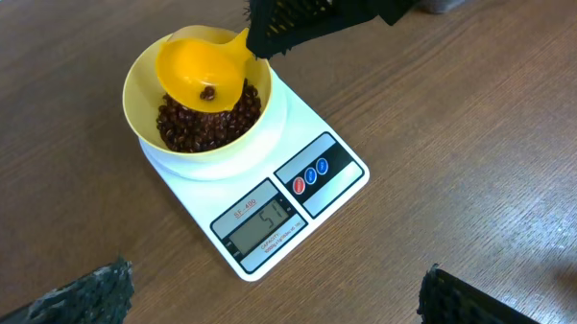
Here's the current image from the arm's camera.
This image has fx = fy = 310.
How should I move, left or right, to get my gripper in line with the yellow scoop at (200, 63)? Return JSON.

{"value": "left"}

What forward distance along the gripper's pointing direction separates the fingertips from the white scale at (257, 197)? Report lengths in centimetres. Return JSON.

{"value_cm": 17.0}

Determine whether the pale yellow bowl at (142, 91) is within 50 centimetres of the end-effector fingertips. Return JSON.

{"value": true}

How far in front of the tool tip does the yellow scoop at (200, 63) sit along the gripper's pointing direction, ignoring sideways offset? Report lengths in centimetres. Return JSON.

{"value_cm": 17.1}

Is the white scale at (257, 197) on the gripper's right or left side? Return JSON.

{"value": "left"}

